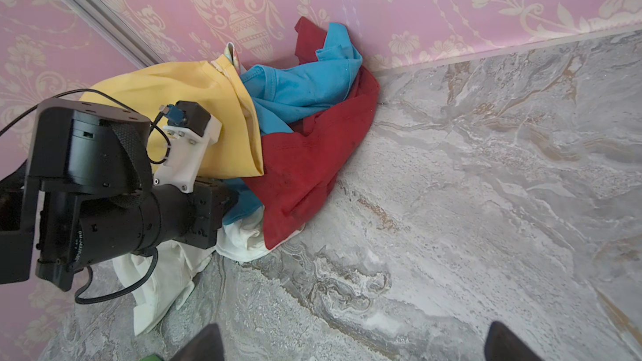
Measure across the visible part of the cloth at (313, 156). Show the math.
Physical size ≈ 9.4 cm
Edge pixels: (274, 133), (338, 171)
Apparent size = √((338 - 274)² + (171 - 133)²) = 74 px
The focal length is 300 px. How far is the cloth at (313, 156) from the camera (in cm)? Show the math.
Distance = focal length · physical size / apparent size = 300 · 9.4 / 74 = 38.1 cm
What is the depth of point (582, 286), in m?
0.236
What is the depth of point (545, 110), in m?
0.331
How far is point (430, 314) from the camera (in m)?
0.275
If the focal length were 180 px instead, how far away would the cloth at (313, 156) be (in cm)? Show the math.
Distance = focal length · physical size / apparent size = 180 · 9.4 / 74 = 22.9 cm
